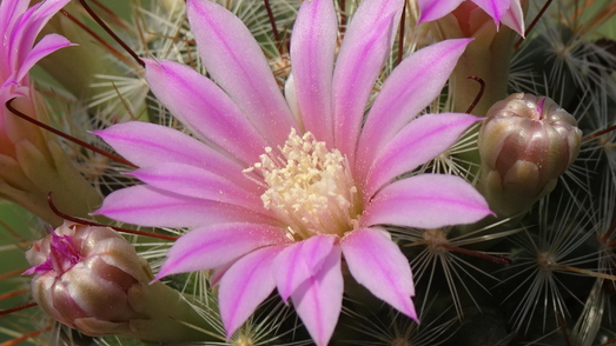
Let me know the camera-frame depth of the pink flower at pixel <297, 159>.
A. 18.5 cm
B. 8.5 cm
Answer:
B
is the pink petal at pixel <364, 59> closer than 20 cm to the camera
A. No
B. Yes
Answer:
B
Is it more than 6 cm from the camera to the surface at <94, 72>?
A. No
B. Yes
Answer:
B
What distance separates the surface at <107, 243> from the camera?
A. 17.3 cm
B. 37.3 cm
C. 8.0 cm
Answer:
C
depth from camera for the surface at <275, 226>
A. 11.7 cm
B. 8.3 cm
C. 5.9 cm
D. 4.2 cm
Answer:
B
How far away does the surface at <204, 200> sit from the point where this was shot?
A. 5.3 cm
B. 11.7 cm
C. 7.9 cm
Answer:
C
